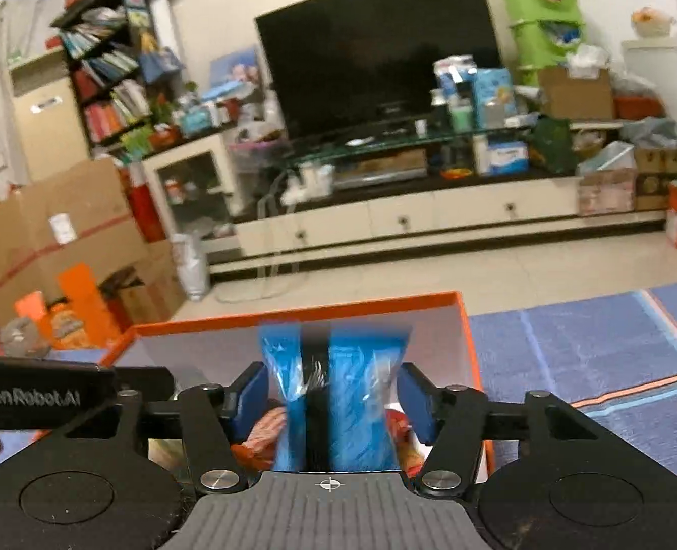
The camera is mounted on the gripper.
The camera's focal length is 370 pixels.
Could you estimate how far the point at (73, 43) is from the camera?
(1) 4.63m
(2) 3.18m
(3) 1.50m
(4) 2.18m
(3) 1.50m
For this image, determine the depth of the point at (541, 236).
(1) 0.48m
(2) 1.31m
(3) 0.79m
(2) 1.31m
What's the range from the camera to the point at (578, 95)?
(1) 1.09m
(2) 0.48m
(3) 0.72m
(1) 1.09m
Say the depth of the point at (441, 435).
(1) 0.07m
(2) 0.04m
(1) 0.07m
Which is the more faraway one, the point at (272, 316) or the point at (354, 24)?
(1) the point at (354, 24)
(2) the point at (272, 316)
(1) the point at (354, 24)
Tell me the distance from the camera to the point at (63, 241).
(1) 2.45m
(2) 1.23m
(2) 1.23m
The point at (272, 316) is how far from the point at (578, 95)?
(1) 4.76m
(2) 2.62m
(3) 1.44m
(3) 1.44m
